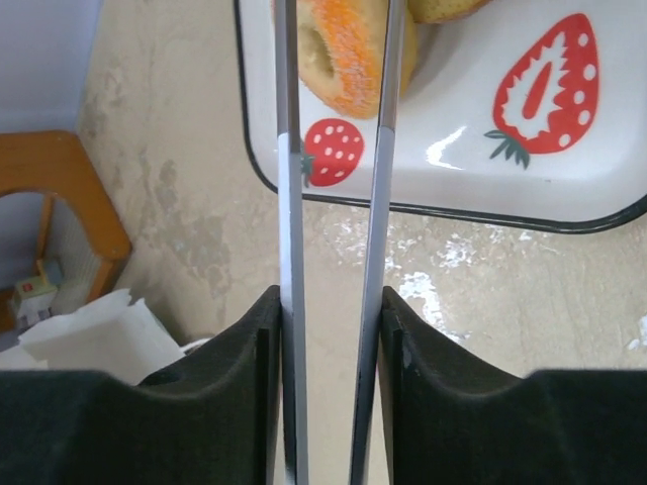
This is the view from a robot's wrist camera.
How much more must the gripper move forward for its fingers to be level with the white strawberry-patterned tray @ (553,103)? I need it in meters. The white strawberry-patterned tray @ (553,103): 0.095 m.
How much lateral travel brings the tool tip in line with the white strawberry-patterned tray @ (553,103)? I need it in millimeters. 101 mm to the right, more or less.
